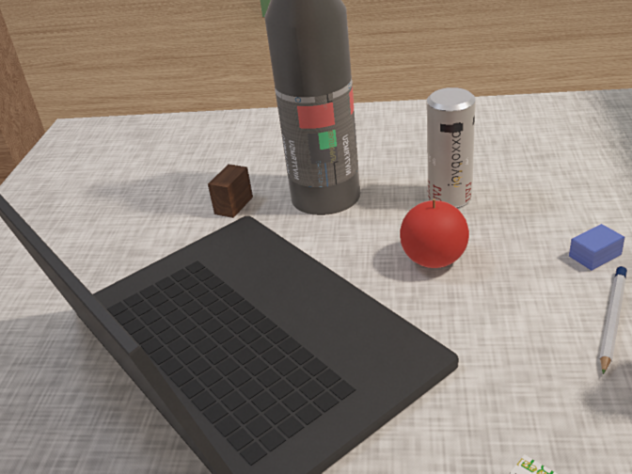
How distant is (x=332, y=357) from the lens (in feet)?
2.10

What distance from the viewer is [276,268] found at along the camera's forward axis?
755 millimetres

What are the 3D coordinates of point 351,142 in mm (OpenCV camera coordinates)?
(41, -110, 815)

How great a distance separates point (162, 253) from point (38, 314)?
0.15 m

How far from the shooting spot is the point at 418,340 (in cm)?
64.5

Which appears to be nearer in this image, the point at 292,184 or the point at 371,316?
the point at 371,316

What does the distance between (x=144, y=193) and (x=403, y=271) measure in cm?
38.6

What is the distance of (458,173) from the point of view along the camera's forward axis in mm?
801

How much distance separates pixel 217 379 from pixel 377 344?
149 millimetres

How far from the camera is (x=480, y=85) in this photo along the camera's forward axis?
2.66m

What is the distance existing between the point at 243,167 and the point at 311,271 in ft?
0.65

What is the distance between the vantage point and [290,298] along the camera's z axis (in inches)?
28.03

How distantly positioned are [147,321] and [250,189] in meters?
0.25

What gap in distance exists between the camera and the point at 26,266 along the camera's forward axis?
826 mm

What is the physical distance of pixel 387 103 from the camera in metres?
1.08

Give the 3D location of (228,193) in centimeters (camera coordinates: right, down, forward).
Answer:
(-10.6, -5.3, 84.4)

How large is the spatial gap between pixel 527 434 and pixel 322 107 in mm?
398

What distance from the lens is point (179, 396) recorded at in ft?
2.03

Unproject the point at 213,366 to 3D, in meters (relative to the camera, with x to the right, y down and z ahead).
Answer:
(-0.095, 0.119, 0.645)
